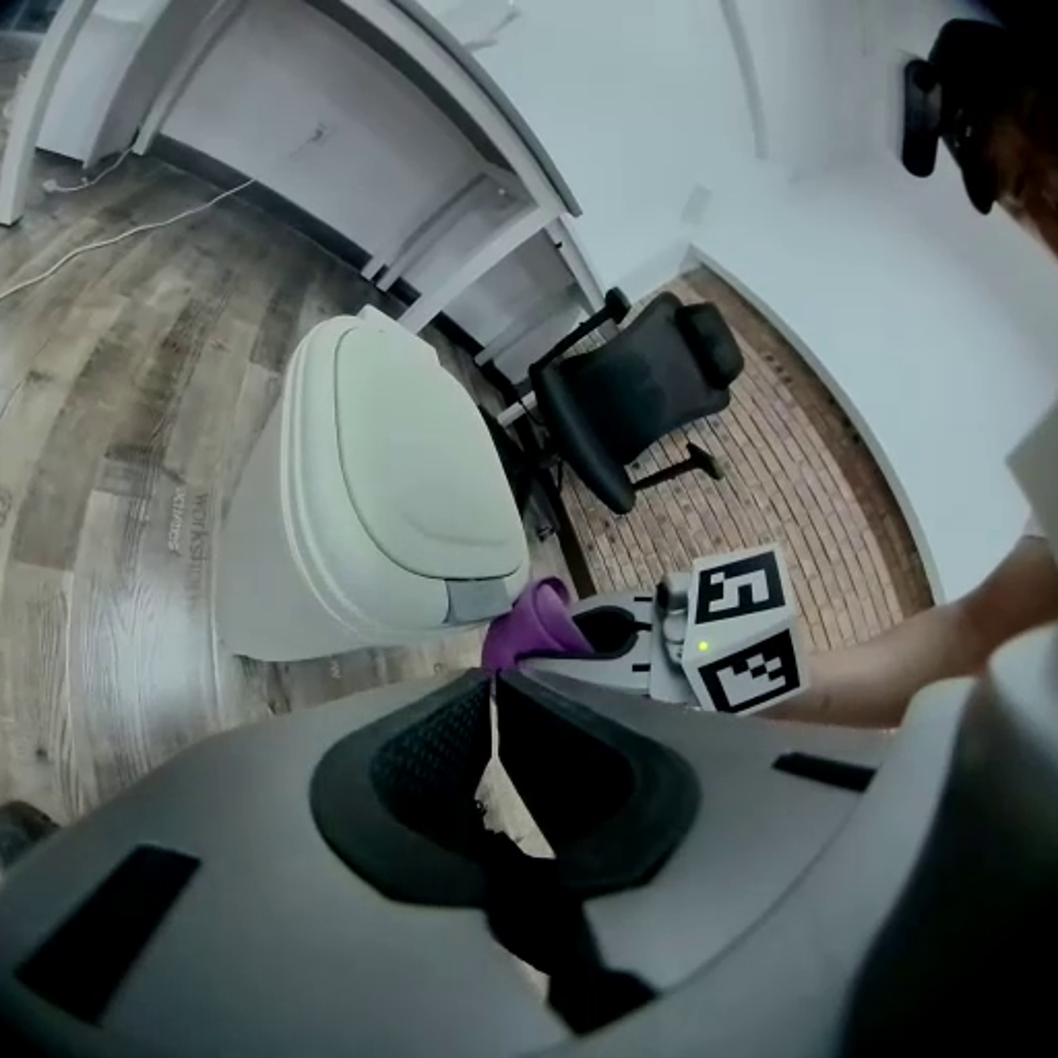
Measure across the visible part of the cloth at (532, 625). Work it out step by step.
Actual span ≈ 5.1 cm
Edges: (526, 588), (537, 656)
Span in pixels = sqrt((537 - 526)^2 + (656 - 588)^2) = 69 px
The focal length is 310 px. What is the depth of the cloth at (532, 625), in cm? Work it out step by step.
Depth = focal length * actual span / span in pixels = 310 * 5.1 / 69 = 22.9 cm
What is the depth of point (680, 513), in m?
1.222
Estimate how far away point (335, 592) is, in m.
0.147
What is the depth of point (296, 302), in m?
0.748
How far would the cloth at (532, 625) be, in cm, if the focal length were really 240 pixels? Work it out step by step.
Depth = focal length * actual span / span in pixels = 240 * 5.1 / 69 = 17.7 cm
